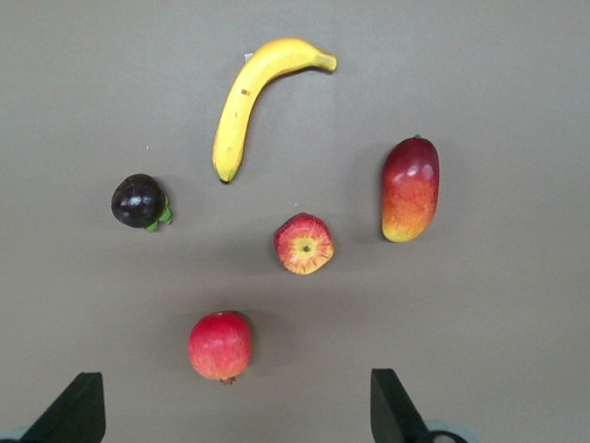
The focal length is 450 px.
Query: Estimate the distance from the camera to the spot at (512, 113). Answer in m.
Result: around 0.546 m
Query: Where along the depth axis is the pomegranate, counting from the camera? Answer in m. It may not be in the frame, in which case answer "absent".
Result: around 0.516 m
